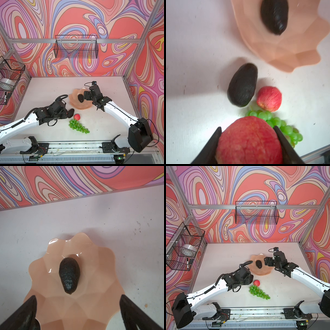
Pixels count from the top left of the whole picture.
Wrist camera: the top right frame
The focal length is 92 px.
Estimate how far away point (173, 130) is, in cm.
18.4
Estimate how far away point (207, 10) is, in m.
0.213
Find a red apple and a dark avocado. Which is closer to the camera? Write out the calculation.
Red apple: pixel (248, 143), depth ≈ 6.2 cm
Dark avocado: pixel (242, 85), depth ≈ 17.5 cm
Depths: 6.2 < 17.5
Closer to the camera: red apple
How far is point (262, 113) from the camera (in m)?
0.192
